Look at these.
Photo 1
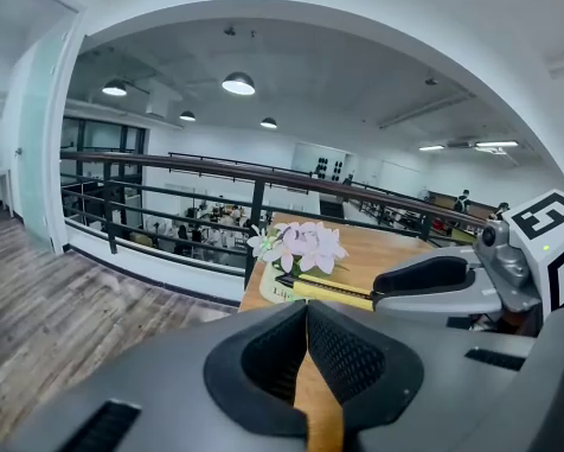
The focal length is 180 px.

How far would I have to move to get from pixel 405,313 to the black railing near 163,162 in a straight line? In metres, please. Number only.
1.44

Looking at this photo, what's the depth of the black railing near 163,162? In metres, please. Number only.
1.09

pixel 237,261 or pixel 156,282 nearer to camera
pixel 156,282

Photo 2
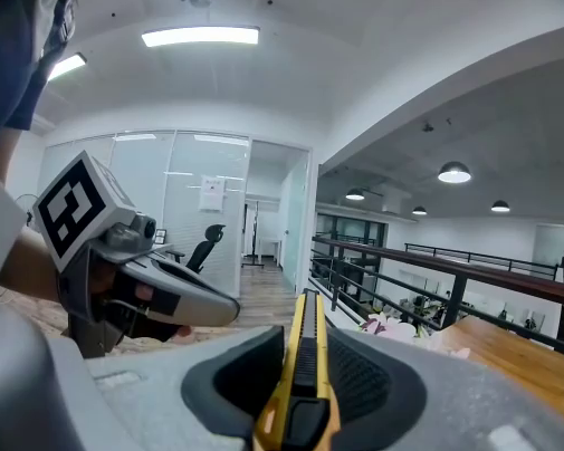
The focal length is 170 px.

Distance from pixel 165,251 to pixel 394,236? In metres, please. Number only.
7.81

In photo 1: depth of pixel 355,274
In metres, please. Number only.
0.52

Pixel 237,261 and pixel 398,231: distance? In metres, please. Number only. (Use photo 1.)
3.16

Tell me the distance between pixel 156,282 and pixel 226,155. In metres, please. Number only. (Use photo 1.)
6.07

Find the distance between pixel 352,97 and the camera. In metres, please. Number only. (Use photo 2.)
1.83

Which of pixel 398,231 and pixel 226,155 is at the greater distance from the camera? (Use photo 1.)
pixel 226,155

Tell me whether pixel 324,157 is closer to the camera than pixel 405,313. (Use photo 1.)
No

